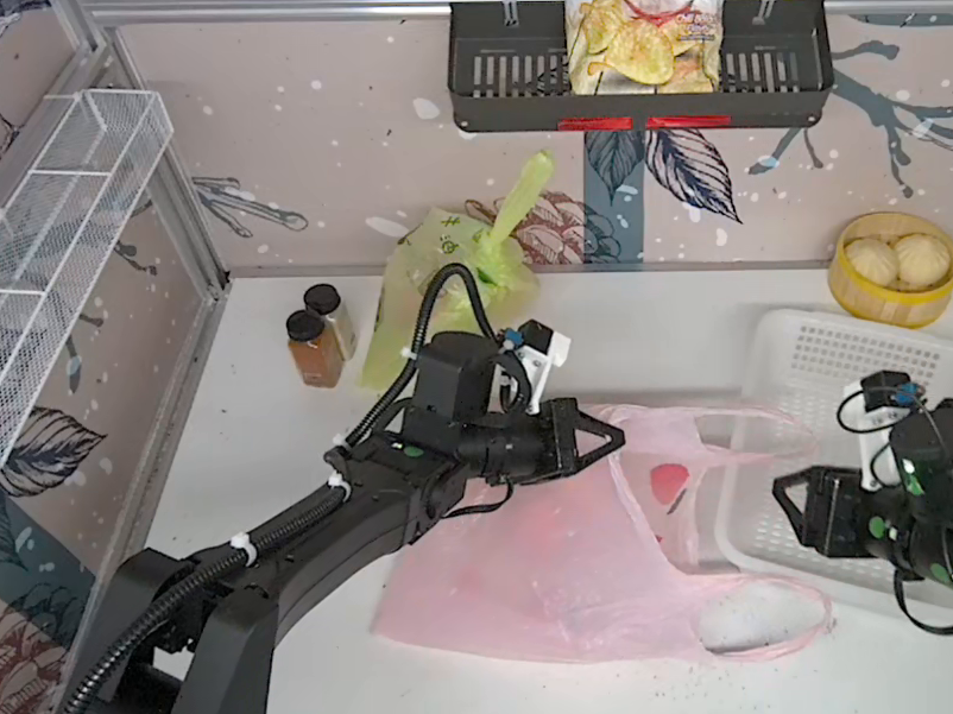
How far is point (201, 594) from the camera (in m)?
0.476
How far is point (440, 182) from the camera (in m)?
1.185
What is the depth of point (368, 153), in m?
1.139
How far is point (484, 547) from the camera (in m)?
0.925
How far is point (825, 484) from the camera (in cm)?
66.5
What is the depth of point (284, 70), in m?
1.048
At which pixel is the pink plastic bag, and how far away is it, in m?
(587, 560), 0.875 m
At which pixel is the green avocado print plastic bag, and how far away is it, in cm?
(441, 237), 98.5 cm
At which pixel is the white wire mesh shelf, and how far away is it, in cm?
(106, 137), 94.3 cm
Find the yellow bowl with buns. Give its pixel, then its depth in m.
(889, 269), 1.152 m
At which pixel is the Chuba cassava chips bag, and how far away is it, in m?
(644, 7), 0.867 m
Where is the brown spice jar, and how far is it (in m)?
(316, 353), 1.058 m
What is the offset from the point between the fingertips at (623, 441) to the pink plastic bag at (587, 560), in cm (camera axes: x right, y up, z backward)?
-3.4, -12.4, -3.4
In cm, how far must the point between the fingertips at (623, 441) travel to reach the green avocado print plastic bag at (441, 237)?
32.8
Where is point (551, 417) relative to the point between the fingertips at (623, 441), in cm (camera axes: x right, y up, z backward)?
-6.7, 3.0, 8.0
